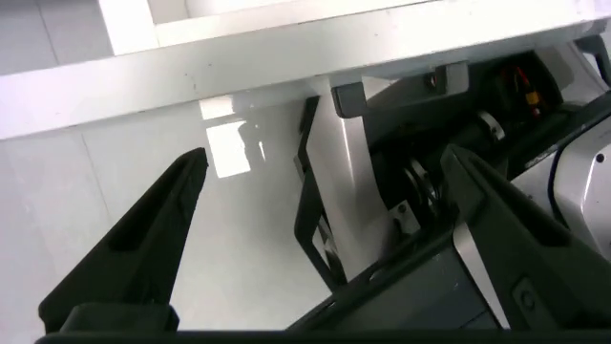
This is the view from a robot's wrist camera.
**closer one? pixel <115, 279> / pixel <147, 169>**
Pixel <115, 279>

**How far into the scene is pixel <543, 273>, counting from the camera?**
8 centimetres

**Depth of pixel <31, 146> from the viewer?**
53 centimetres

**Can you see whether pixel <516, 199> or pixel <194, 135> is farther from the camera?**
Pixel <194, 135>

**In the actual world, pixel <543, 273> is how far from pixel <194, 135>?**
59 centimetres

